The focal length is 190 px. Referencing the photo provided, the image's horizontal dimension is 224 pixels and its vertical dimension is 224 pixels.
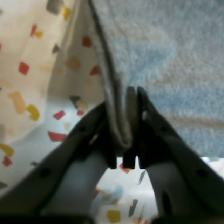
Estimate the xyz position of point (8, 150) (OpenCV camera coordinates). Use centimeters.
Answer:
(-8.1, 3.0, 15.4)

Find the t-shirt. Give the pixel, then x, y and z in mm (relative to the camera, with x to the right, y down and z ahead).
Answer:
[212,53], at (88, -51, 159)

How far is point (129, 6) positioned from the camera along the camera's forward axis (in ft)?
0.475

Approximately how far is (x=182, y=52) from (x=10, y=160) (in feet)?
0.533

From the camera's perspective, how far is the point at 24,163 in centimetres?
15.7

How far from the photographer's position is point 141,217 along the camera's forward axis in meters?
0.175

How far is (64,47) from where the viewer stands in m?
0.153

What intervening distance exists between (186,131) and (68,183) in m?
0.117

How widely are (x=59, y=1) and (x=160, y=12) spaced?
79mm

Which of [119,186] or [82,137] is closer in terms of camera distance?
[82,137]

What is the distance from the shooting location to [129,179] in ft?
0.579

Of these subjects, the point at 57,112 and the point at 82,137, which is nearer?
the point at 82,137

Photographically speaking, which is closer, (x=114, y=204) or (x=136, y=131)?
(x=136, y=131)

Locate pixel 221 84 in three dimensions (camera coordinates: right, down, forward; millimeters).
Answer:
(93, -23, 156)

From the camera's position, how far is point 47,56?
0.151 meters

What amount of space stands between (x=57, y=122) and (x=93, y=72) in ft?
0.165

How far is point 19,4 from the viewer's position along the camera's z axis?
14.4cm

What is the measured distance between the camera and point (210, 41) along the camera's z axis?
0.158 m
